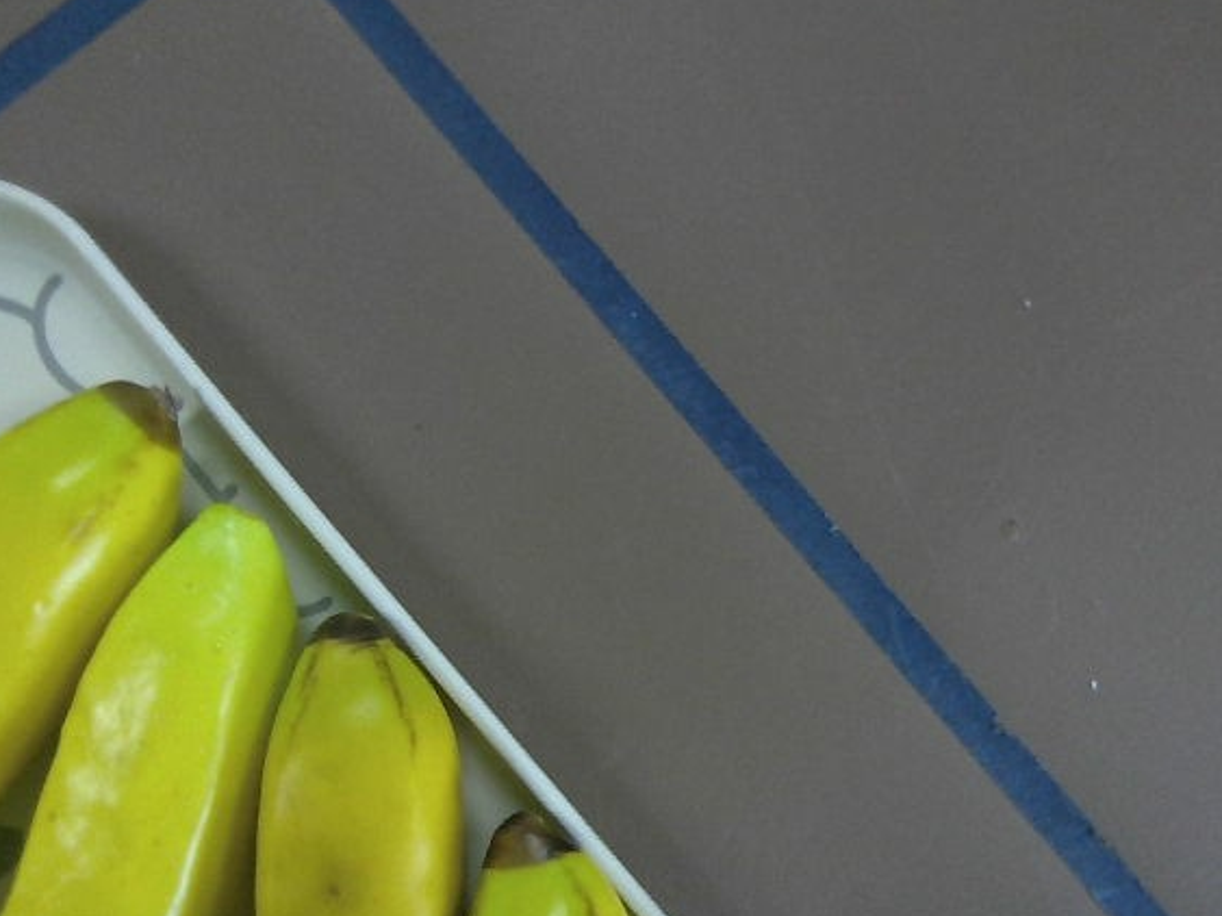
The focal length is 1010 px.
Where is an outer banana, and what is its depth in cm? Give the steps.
Location: (361, 836)
Edge pixels: (260, 820), (460, 825)
Apparent size = √((460 − 260)² + (825 − 820)²) = 200 px
True size ≈ 3.3 cm
Distance = focal length × true size / apparent size = 1010 × 3.3 / 200 = 16.7 cm
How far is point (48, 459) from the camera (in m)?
0.173
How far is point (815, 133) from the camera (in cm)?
21.7
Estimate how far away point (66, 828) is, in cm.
16.8
